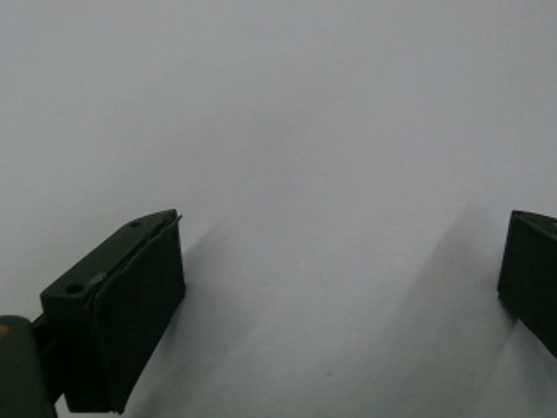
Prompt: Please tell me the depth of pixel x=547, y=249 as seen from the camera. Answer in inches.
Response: Pixel x=547, y=249 sits about 2.8 in away.

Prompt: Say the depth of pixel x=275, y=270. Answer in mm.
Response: Depth: 103 mm.

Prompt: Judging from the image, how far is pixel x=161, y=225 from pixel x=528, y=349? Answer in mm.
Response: 93 mm or so.

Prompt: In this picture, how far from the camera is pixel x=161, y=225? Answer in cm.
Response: 8.3 cm from the camera.

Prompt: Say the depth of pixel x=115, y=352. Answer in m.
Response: Roughly 0.065 m from the viewpoint.

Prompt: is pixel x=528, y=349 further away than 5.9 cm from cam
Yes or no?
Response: yes

